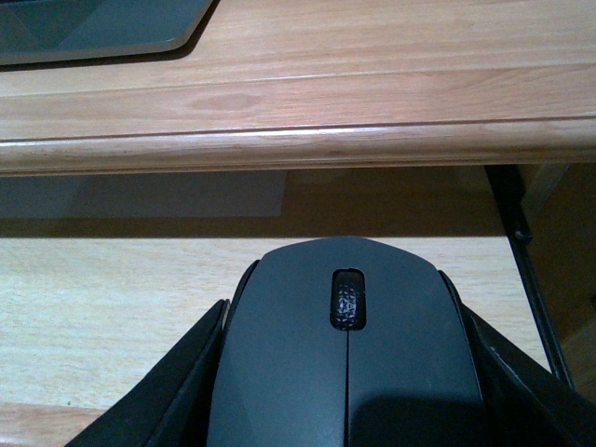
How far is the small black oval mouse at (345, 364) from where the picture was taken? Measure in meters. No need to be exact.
about 0.08m

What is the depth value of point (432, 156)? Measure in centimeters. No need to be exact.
about 16cm

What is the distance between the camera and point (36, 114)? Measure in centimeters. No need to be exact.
about 21cm

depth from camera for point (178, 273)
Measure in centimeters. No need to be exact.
about 22cm

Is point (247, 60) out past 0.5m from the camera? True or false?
false

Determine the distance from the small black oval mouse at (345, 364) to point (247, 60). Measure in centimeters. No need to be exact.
about 19cm

